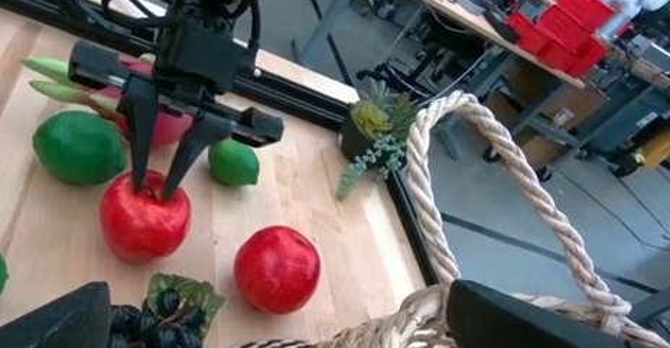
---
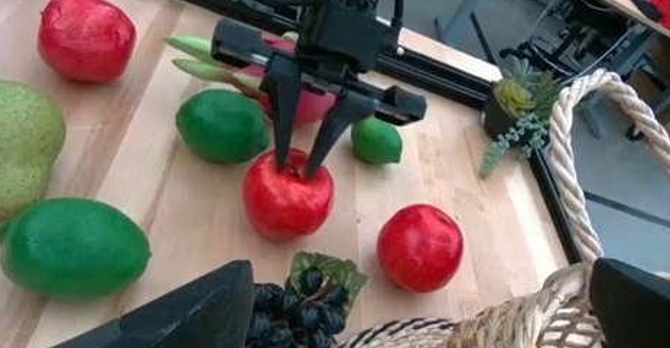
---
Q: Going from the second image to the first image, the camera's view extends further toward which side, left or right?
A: right
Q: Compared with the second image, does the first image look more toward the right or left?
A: right
